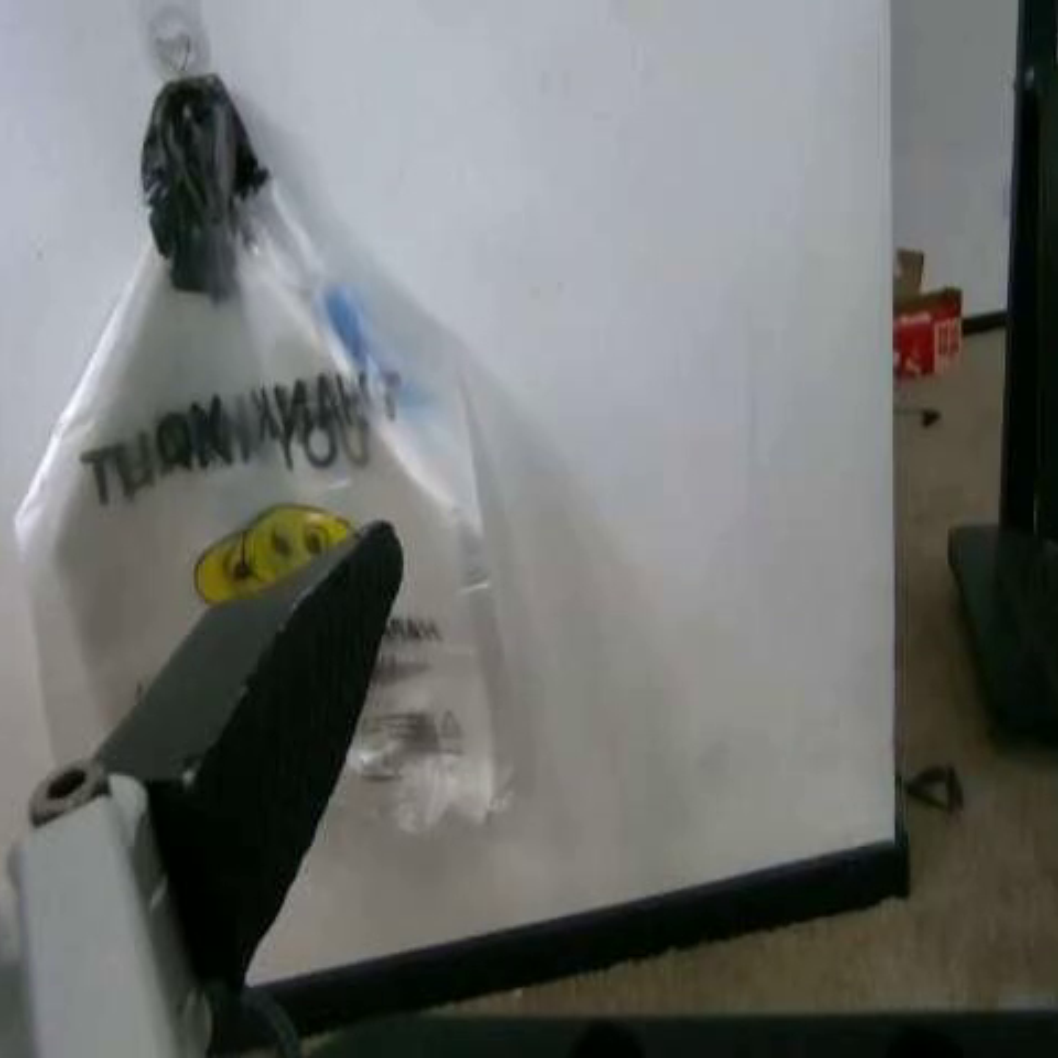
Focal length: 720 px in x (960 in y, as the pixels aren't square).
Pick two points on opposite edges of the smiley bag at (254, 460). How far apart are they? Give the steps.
Physical size ~ 28.5 cm
Edge pixels: (29, 491), (468, 432)
Size in the image = sqrt((468 - 29)**2 + (491 - 432)**2) = 443 px
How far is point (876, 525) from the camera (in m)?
0.617
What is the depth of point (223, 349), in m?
0.522
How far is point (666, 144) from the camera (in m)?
0.531
